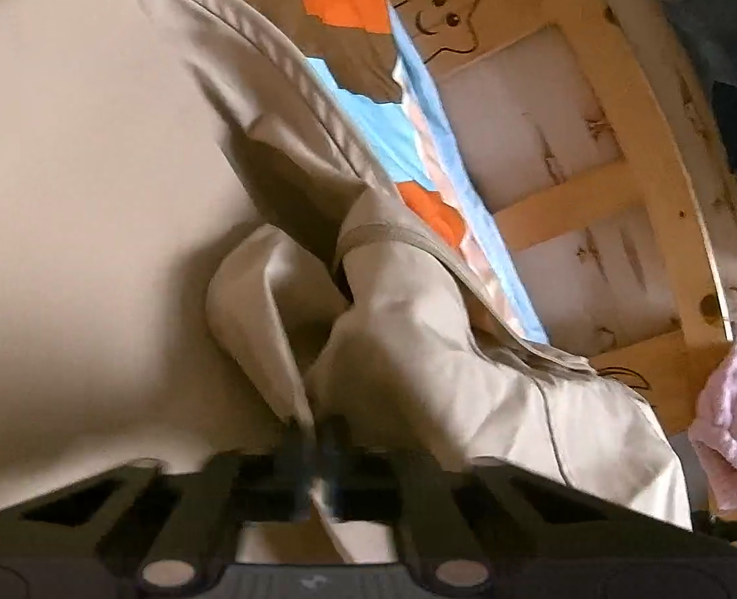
- is the spot at <709, 344> closer than 1 meter to the camera
(yes/no)
- yes
- depth from camera for the spot at <665, 321>
No need to be exact.
- around 0.45 meters
- is the camera less than 0.7 meters away from the spot at <657, 309>
(yes/no)
- yes
- Give the 3D distance separating the spot at <524, 69> and the spot at <306, 29>. No need to be exact.
- around 0.28 meters
- Distance of the spot at <665, 321> relative to the spot at <62, 287>? No need to be exact.
- around 0.52 meters
